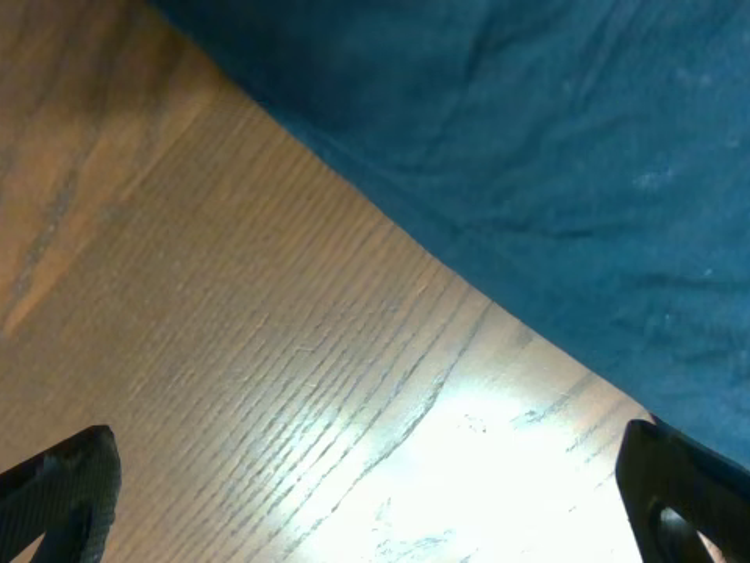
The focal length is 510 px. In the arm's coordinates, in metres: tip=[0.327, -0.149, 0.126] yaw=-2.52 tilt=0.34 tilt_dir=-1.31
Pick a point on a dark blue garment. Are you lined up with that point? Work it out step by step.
Dark blue garment: at (610, 147)
Where the gripper would land: (328, 325)
Offset right in the picture: about 0.116 m
Offset up in the picture: about 0.078 m
Picture right, in the arm's axes = (cos(yaw), sin(yaw)) = (cos(-2.52), sin(-2.52)) = (-0.813, -0.582)
Picture up, in the arm's axes = (-sin(yaw), cos(yaw)) = (0.582, -0.813)
Move = offset right * picture right + offset up * picture up = 0.116 * (-0.813, -0.582) + 0.078 * (0.582, -0.813) = (-0.049, -0.131) m
Goal = tip + move = (0.327, -0.149) + (-0.049, -0.131) = (0.278, -0.280) m
Distance to move = sqrt((-0.049)^2 + (-0.131)^2) = 0.140 m
Lined up (within 0.02 m)? 0.140 >= 0.02, so no
